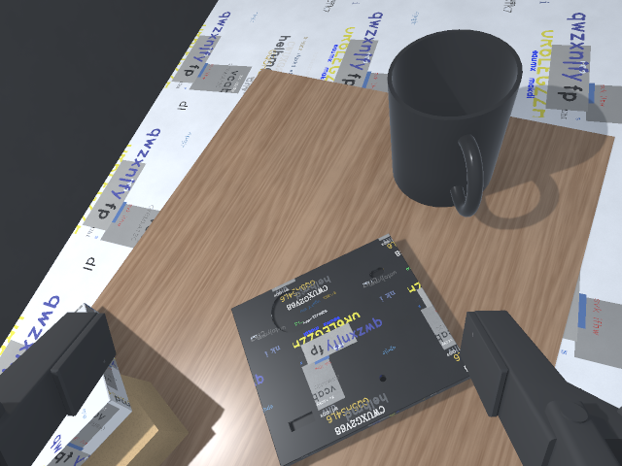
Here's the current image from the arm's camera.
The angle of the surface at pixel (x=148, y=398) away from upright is 0 degrees.
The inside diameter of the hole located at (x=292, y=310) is 1.3 inches.
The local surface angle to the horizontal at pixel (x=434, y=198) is 90 degrees.
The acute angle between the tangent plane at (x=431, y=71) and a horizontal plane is 90 degrees.
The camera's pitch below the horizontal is 59 degrees.
